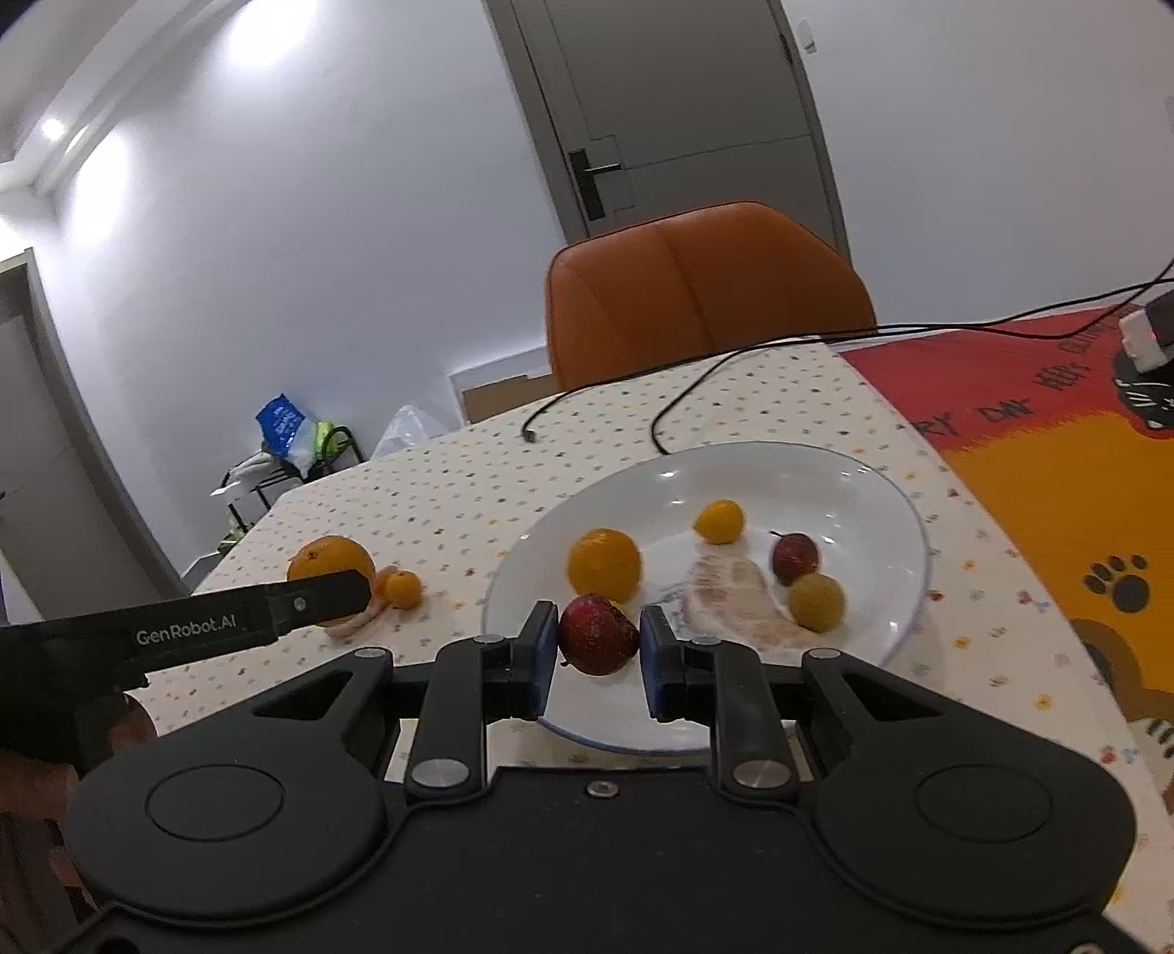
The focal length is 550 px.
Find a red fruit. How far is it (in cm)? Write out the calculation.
Location: (596, 637)
Edges: (569, 661), (620, 610)
Apparent size = √((620 − 569)² + (661 − 610)²) = 72 px
True size ≈ 1.8 cm
Depth = focal length × true size / apparent size = 550 × 1.8 / 72 = 13.8 cm
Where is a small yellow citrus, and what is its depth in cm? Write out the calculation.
Location: (719, 525)
Edges: (704, 539), (738, 505)
Apparent size = √((738 − 704)² + (539 − 505)²) = 48 px
True size ≈ 2.6 cm
Depth = focal length × true size / apparent size = 550 × 2.6 / 48 = 29.8 cm
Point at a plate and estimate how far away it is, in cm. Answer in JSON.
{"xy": [866, 528], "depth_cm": 24.1}
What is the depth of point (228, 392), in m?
1.853
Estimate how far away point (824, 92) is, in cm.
121.0
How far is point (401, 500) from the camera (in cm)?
49.7
